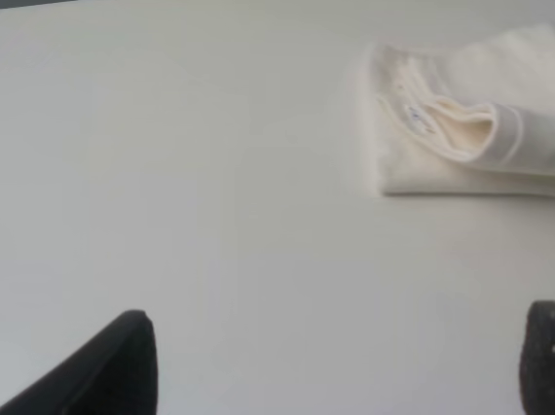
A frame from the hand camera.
Right or left: which way to slide the gripper toward the folded towel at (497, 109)?
right
fingertips to the folded towel, forward component along the approach axis only?
11.7 inches
Please report the left/right offset of the small label from the gripper.
3.3 inches to the right
Distance of the small label from the lens?
19.4 inches
